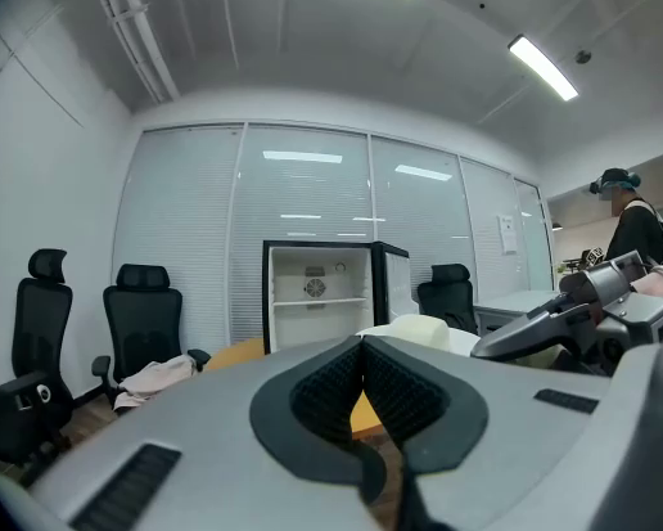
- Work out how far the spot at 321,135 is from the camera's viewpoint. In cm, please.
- 143.6 centimetres
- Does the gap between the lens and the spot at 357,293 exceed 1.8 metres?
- No
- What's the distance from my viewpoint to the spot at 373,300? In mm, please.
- 699 millimetres
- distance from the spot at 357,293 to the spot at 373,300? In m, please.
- 0.134 metres
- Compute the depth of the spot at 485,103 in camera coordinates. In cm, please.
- 170.7 centimetres
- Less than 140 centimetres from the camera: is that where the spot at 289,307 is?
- Yes
